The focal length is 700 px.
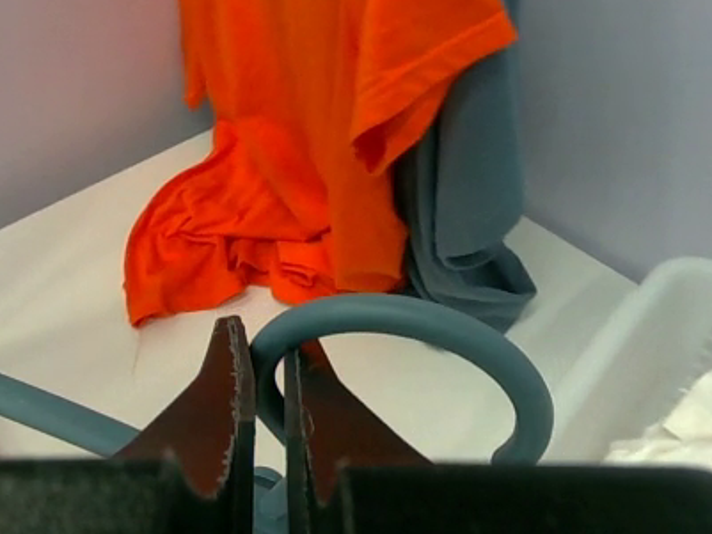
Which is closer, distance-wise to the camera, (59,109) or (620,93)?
(620,93)

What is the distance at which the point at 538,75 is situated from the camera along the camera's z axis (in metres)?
0.624

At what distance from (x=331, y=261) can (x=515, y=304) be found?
0.159 meters

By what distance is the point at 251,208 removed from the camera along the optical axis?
67.5 cm

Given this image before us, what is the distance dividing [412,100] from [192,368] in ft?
1.030

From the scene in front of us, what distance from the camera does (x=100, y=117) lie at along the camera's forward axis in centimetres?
76.8

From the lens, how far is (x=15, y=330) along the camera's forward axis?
0.609 meters

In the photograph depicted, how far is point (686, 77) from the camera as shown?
1.720 ft

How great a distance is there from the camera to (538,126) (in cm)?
65.4

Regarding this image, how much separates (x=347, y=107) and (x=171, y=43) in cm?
40.9

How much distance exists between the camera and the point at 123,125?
795 millimetres

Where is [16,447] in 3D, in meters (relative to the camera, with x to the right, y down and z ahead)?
(-0.267, 0.143, 0.524)

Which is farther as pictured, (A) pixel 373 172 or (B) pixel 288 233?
(B) pixel 288 233

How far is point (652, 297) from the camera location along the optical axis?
505 mm

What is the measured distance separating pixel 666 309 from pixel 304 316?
0.457 meters

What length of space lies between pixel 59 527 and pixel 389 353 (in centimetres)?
57.0

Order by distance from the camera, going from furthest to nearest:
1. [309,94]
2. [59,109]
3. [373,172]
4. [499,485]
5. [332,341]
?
[59,109], [332,341], [309,94], [373,172], [499,485]

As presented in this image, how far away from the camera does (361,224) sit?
528 millimetres

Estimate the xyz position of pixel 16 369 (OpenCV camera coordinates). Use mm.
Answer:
(-294, 90, 578)

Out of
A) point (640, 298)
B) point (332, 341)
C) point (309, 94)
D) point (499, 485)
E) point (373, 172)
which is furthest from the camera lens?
point (332, 341)

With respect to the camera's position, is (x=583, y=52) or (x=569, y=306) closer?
(x=583, y=52)

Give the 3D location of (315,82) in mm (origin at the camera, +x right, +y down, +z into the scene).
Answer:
(-32, -142, 532)

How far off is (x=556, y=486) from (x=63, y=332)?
0.638 meters
